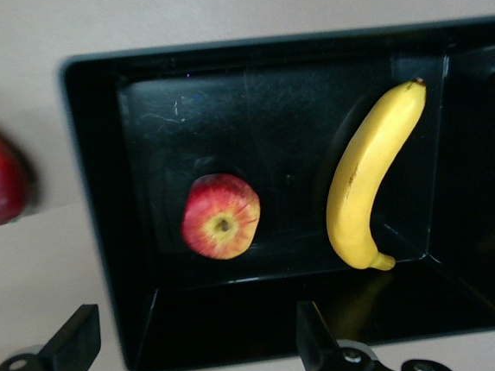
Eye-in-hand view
Which side of the photo, bottom or top, should a crop start from so that the apple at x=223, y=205 disappears before the banana? -> bottom
Setting something down next to the banana but not between the banana and the apple, which side of the banana should it go, right or left? -> right
If the banana were pushed farther away from the gripper in the camera view, which side of the gripper would it end up on, left or right? -> right
